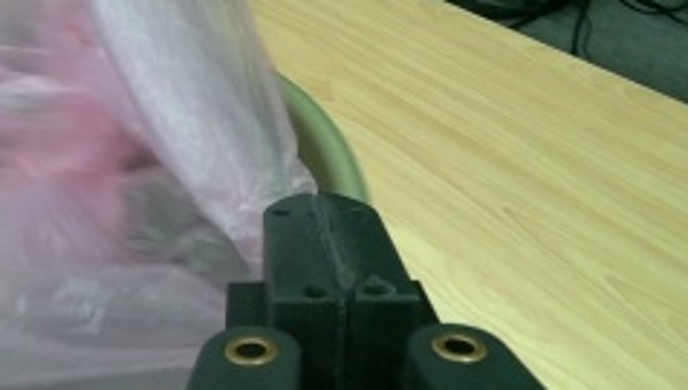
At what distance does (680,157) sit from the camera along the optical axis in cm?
46.9

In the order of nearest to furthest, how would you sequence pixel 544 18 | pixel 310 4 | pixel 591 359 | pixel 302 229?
1. pixel 302 229
2. pixel 591 359
3. pixel 310 4
4. pixel 544 18

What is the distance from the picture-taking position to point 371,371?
0.258 ft

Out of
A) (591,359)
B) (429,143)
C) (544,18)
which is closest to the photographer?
(591,359)

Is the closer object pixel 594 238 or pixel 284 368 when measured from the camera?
pixel 284 368

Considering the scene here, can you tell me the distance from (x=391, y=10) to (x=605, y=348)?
15.15 inches

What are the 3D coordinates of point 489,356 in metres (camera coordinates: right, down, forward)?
(0.015, 0.017, 0.070)

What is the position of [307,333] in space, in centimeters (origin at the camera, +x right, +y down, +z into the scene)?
(-0.5, 1.7, 7.7)

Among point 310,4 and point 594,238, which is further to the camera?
point 310,4

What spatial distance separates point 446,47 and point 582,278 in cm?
26.0

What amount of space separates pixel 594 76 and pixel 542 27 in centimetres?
133.8

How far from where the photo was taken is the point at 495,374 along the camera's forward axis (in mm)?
67

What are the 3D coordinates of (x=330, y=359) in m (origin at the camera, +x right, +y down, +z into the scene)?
(-0.002, 0.020, 0.078)

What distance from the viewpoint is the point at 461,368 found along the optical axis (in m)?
0.067

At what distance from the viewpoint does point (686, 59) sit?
5.469 ft

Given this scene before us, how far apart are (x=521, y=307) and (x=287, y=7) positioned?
397mm

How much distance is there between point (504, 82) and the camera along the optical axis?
53.6 centimetres

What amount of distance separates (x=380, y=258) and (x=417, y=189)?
36.4 centimetres

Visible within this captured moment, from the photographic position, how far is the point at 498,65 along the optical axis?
554mm

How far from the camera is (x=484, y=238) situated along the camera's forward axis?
419 millimetres

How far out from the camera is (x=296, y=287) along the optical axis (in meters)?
0.080

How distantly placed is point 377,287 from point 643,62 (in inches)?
69.76

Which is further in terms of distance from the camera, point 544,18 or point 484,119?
point 544,18
